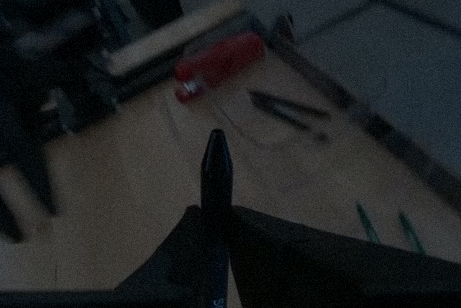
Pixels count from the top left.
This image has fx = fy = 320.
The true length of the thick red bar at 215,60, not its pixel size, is 6.7in.
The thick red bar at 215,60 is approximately 2.6in in width.
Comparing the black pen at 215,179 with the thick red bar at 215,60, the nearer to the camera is the black pen.
